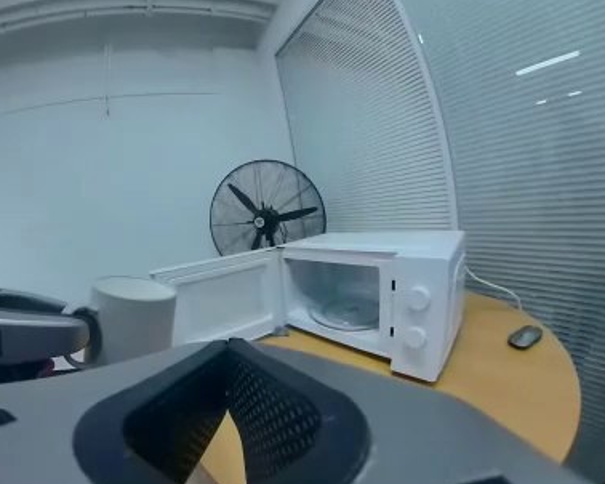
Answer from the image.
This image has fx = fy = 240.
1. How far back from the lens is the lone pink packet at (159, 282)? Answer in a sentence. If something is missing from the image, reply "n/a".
n/a
2. Distance from camera: which is greater, the microwave at (384, 295) or point (66, 74)? Answer in a sentence. If something is missing from the image, reply "n/a".
That's point (66, 74).
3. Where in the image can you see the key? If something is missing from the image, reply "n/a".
n/a
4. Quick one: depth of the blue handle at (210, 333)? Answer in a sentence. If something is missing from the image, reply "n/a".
n/a
5. Tell me if the cup at (133, 314) is nearer to the camera than 1 foot. Return a boolean. If something is missing from the image, reply "n/a".
true
